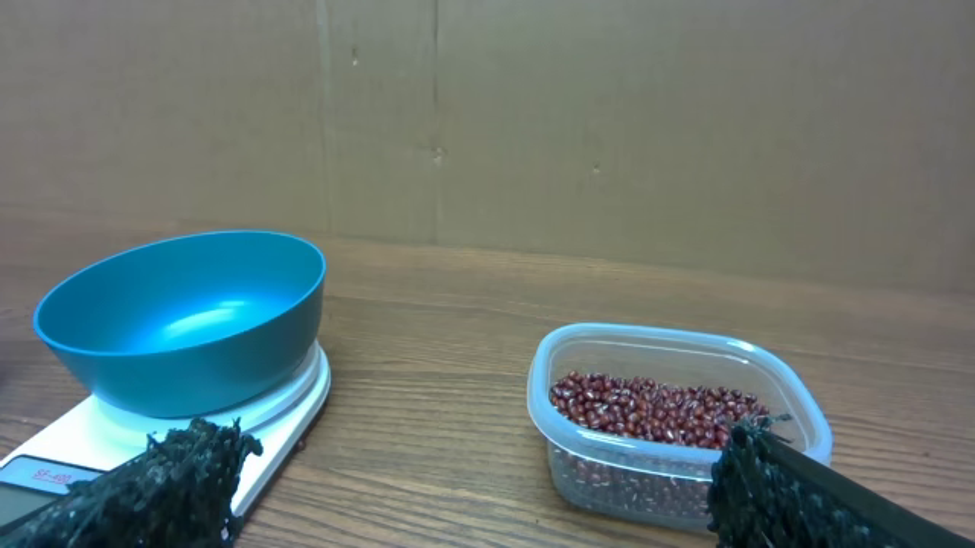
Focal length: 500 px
### If this image were split down the middle into two tiles, which tile would lack the part of the white scale at (282, 404), right or left?
right

### I want a half-size crop that includes the part of the empty blue bowl at (188, 317). Which half do I discard, left or right?
right

